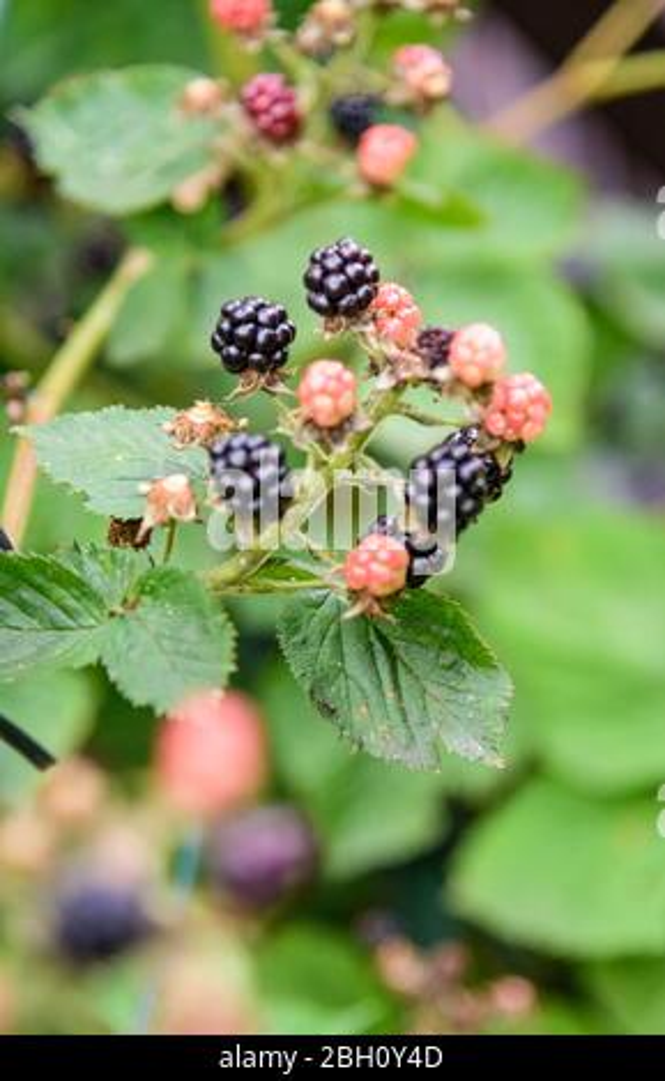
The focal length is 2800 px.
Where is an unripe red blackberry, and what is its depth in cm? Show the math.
Pixel: (212, 753)
Endpoints: (189, 813), (233, 691)
Apparent size = √((233 - 189)² + (813 - 691)²) = 130 px
Actual size ≈ 1.9 cm
Distance from the camera = focal length × actual size / apparent size = 2800 × 1.9 / 130 = 40.9 cm
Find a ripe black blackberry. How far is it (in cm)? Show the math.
Pixel: (263, 856)
Endpoints: (212, 882), (311, 829)
Apparent size = √((311 - 212)² + (882 - 829)²) = 112 px
Actual size ≈ 1.8 cm
Distance from the camera = focal length × actual size / apparent size = 2800 × 1.8 / 112 = 45.0 cm
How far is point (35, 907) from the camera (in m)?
0.392
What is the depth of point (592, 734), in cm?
45.8
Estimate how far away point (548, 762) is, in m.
0.467
